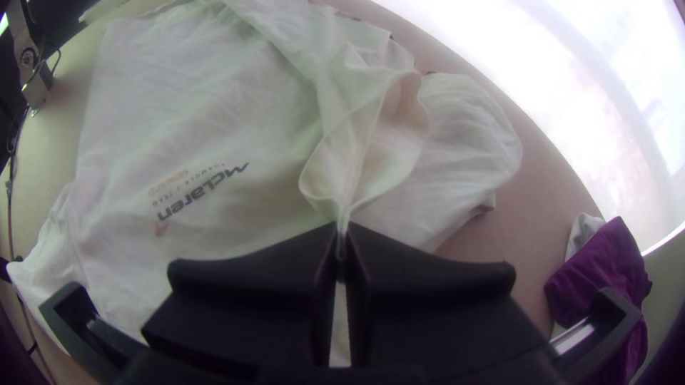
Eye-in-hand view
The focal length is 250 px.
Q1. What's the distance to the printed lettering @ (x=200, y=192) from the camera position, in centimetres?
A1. Close to 14.4 cm.

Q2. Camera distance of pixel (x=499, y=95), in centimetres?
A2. It's 32.5 cm away.

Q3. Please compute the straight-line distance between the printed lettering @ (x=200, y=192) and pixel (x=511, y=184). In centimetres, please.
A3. It's about 30.1 cm.

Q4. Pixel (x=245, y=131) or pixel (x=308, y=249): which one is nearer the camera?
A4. It's pixel (x=308, y=249).

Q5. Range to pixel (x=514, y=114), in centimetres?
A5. Around 30.8 cm.

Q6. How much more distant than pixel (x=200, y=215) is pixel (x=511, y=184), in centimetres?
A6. Just about 9.4 cm.

